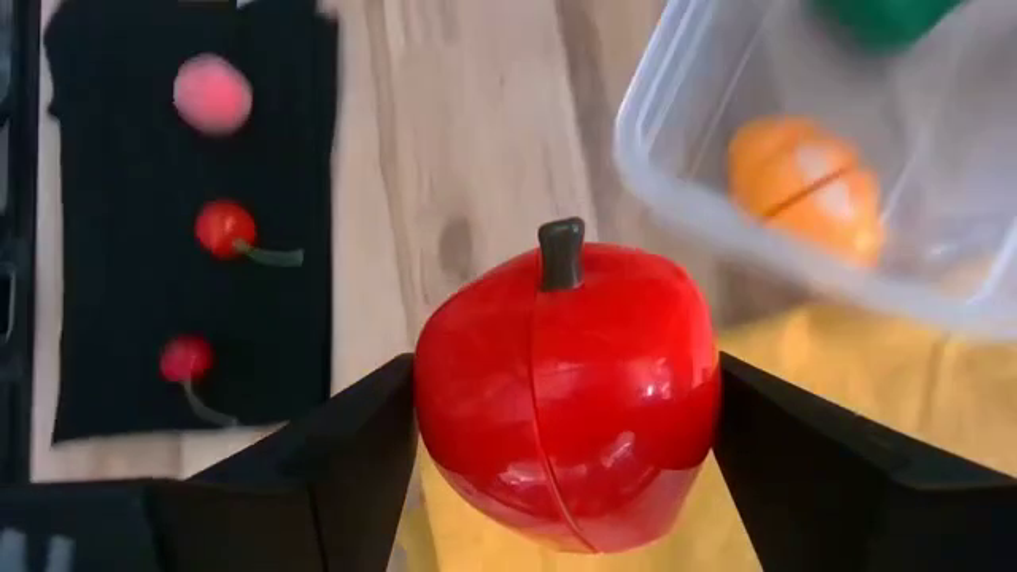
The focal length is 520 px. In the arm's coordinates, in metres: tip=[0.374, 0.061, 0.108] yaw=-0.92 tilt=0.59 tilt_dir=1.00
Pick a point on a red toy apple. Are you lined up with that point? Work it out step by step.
Red toy apple: at (564, 405)
Where the gripper would land: (568, 374)
Gap right in the image ≈ 0.003 m
Gap up in the image ≈ -0.006 m
Image right, in the arm's axes = (cos(yaw), sin(yaw)) = (cos(-0.92), sin(-0.92)) = (0.606, -0.796)
Image up, in the arm's axes = (-sin(yaw), cos(yaw)) = (0.796, 0.606)
Move = gap right × image right + gap up × image up = 0.003 × (0.606, -0.796) + (-0.006) × (0.796, 0.606) = (-0.003, -0.006) m
New position = tip + move = (0.374, 0.061) + (-0.003, -0.006) = (0.371, 0.055) m
Distance to move = √((-0.003)² + (-0.006)²) = 0.007 m
Lined up (within 0.02 m)? 0.007 < 0.02, so yes
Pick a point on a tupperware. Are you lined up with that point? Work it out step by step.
Tupperware: at (827, 159)
Where the gripper would land: (568, 374)
Gap right in the image ≈ 0.083 m
Gap up in the image ≈ 0.078 m
Image right, in the arm's axes = (cos(yaw), sin(yaw)) = (cos(-0.92), sin(-0.92)) = (0.606, -0.796)
Image up, in the arm's axes = (-sin(yaw), cos(yaw)) = (0.796, 0.606)
Move = gap right × image right + gap up × image up = 0.083 × (0.606, -0.796) + 0.078 × (0.796, 0.606) = (0.112, -0.019) m
New position = tip + move = (0.374, 0.061) + (0.112, -0.019) = (0.486, 0.042) m
Distance to move = √(0.112² + (-0.019)²) = 0.114 m
Lined up (within 0.02 m)? 0.114 ≥ 0.02, so no
